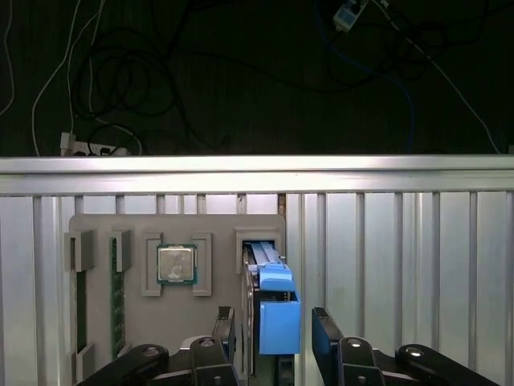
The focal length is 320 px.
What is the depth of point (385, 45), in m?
1.152
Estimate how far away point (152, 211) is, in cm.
30.8
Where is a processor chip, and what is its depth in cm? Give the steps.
Pixel: (175, 259)
Endpoints: (157, 264), (195, 264)
Size in pixels = 195 - 157 = 38 px
Real size ≈ 3.5 cm
Distance from the camera = focal length · real size / size in pixels = 320 · 3.5 / 38 = 29.5 cm
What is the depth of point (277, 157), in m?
0.314
